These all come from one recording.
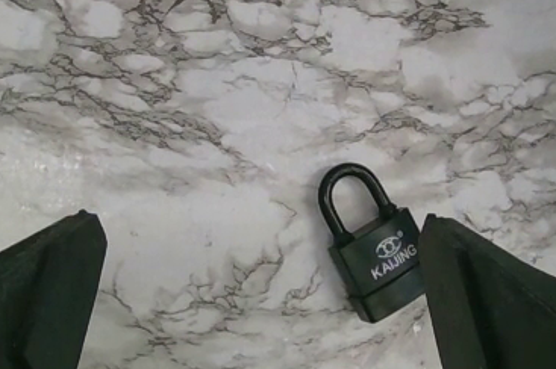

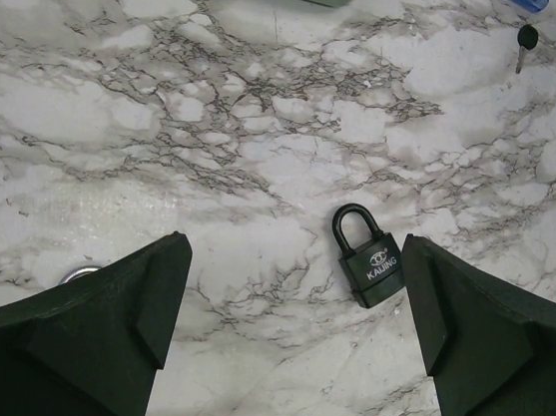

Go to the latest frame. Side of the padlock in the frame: right.
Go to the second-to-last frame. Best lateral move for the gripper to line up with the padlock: right.
